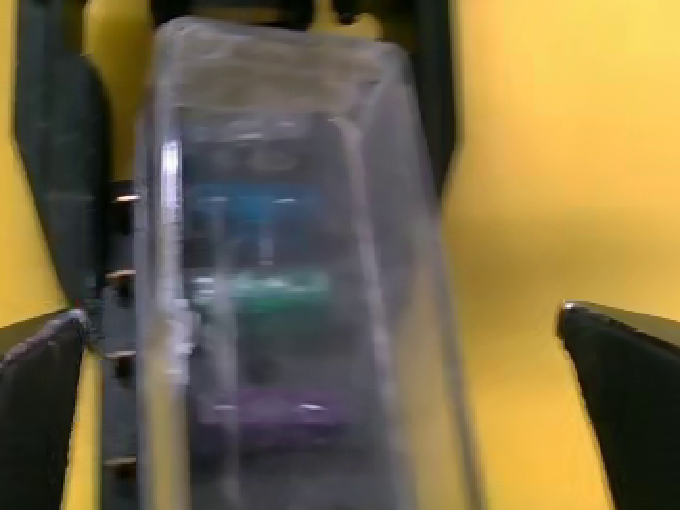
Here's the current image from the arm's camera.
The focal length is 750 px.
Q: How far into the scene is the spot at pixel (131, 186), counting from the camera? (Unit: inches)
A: 5.6 inches.
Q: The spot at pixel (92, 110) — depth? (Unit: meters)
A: 0.133 meters.
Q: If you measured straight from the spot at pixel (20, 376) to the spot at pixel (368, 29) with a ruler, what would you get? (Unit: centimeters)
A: 12.9 centimeters.
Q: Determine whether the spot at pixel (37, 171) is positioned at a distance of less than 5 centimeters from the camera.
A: No.
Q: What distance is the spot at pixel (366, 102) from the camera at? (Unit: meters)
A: 0.145 meters.
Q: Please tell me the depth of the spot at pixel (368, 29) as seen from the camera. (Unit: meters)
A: 0.178 meters.
